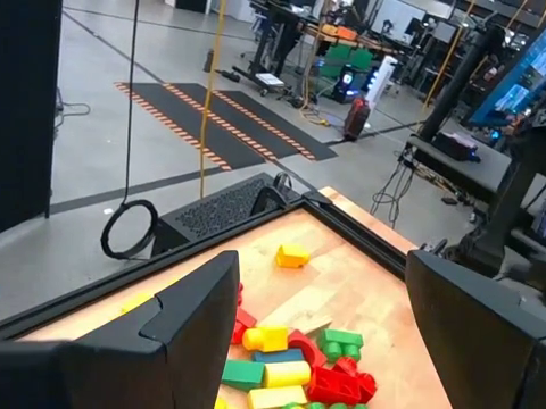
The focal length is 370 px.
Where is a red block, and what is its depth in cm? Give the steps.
Location: (299, 341)
Edges: (289, 335), (323, 364)
Apparent size = sqrt((323 - 289)^2 + (364 - 335)^2) = 45 px
Real size ≈ 6.0 cm
Distance = focal length * real size / apparent size = 370 * 6.0 / 45 = 49.3 cm
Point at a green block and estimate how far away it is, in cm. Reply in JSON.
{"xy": [243, 370], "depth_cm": 46.2}
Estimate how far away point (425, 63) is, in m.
4.477
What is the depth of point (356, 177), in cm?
331.3
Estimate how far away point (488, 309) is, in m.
0.068
